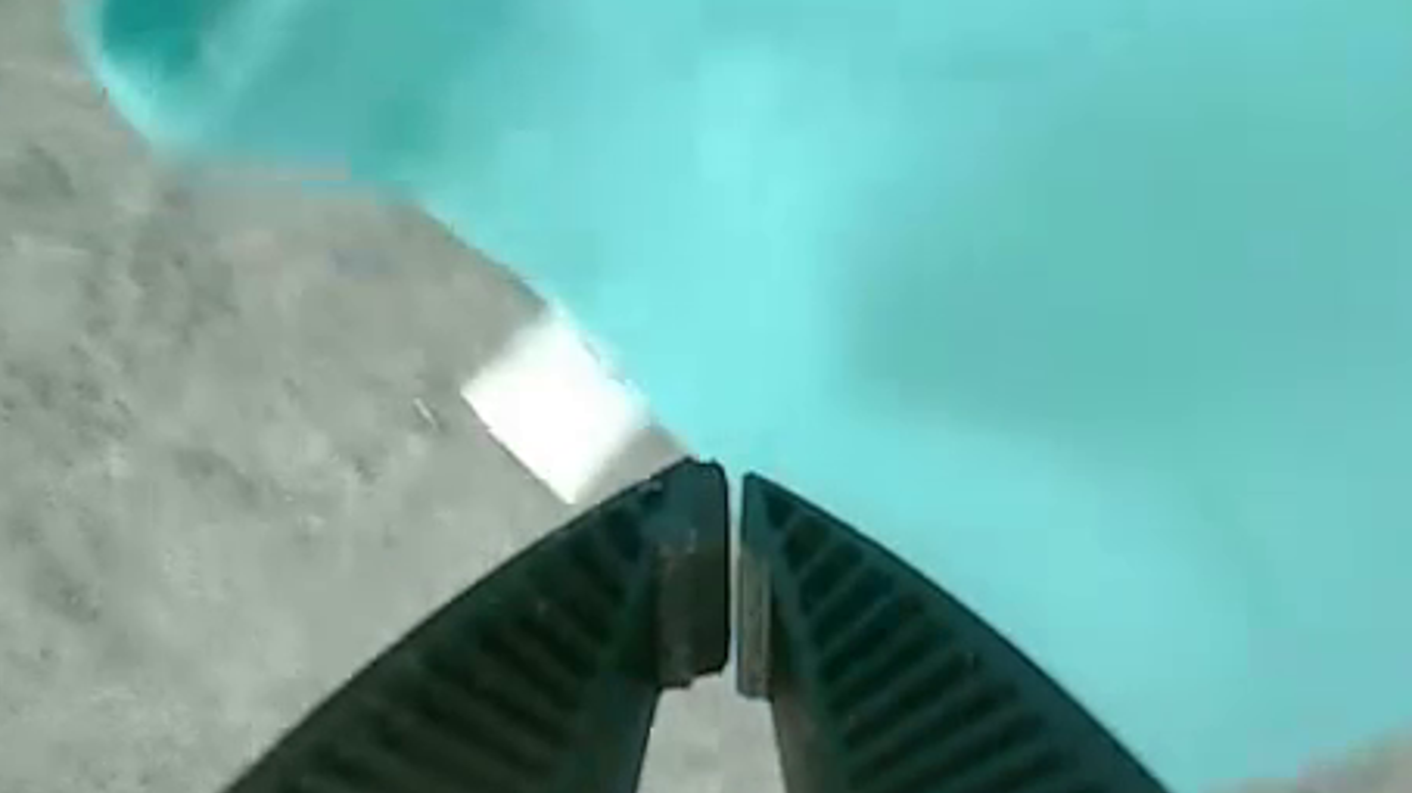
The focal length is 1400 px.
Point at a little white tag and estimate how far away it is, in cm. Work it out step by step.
Pixel: (552, 399)
Endpoints: (502, 351), (614, 463)
Apparent size = sqrt((614 - 502)^2 + (463 - 351)^2) = 158 px
Actual size ≈ 2.1 cm
Distance = focal length * actual size / apparent size = 1400 * 2.1 / 158 = 18.6 cm
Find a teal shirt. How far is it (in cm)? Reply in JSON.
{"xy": [1111, 1], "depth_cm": 14.3}
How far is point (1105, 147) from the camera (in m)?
0.15
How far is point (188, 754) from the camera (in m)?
0.23
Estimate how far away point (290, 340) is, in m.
0.18
